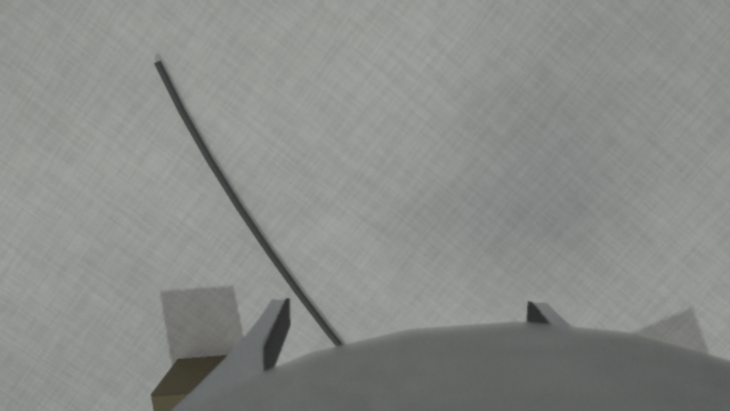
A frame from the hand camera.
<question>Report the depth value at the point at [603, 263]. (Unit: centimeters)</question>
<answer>24.7 cm</answer>
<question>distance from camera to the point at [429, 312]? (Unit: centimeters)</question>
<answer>25.1 cm</answer>
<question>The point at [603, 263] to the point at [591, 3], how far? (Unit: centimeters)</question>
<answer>11.8 cm</answer>
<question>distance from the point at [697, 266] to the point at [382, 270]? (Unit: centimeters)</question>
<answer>15.1 cm</answer>
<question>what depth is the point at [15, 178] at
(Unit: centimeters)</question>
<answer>23.9 cm</answer>
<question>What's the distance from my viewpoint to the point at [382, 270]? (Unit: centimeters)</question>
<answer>24.7 cm</answer>
